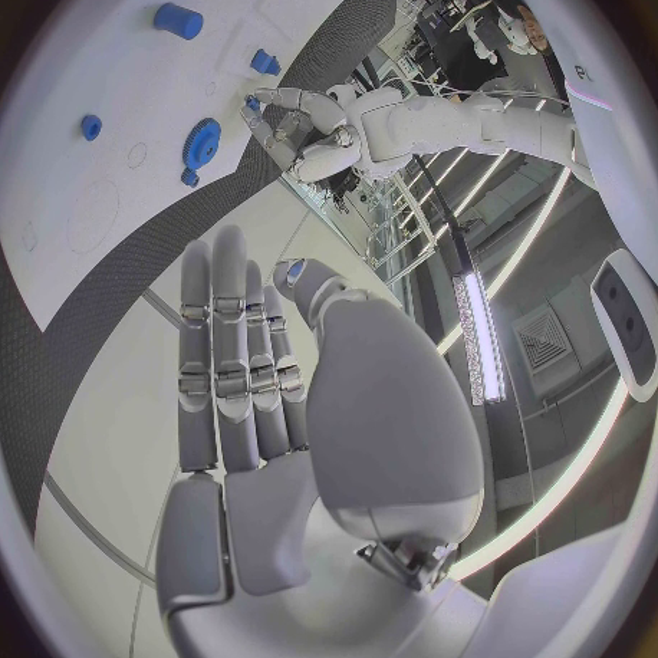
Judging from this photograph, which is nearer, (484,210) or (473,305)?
(473,305)

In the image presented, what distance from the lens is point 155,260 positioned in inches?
10.05

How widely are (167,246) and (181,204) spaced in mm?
75

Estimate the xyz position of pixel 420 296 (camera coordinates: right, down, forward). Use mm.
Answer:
(1170, -334, 2315)

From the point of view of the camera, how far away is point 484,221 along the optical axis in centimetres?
192.9

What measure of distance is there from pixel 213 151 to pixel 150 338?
1.018 metres

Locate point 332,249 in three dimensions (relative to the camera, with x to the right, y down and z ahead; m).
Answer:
(0.023, -0.400, 1.174)

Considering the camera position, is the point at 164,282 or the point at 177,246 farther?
the point at 164,282

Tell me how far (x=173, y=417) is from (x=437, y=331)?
2421mm

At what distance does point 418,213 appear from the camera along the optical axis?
106.2 cm

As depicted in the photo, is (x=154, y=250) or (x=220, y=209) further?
(x=220, y=209)

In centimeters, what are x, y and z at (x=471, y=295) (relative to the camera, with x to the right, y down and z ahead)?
(46.7, -9.0, 53.1)

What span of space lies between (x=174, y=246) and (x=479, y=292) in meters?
0.821

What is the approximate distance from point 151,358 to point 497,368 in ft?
4.893

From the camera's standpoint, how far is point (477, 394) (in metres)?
0.457

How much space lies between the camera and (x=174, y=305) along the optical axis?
0.883 m

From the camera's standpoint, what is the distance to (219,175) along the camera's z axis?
11.40 inches

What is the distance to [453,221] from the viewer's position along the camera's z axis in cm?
59.4

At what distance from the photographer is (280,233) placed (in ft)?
3.524

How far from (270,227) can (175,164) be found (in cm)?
94.8

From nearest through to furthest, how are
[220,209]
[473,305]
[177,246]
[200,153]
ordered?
[200,153]
[177,246]
[220,209]
[473,305]

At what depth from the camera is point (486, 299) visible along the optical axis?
48.9 centimetres

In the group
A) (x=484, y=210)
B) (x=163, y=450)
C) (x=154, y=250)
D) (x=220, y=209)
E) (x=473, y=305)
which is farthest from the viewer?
(x=484, y=210)
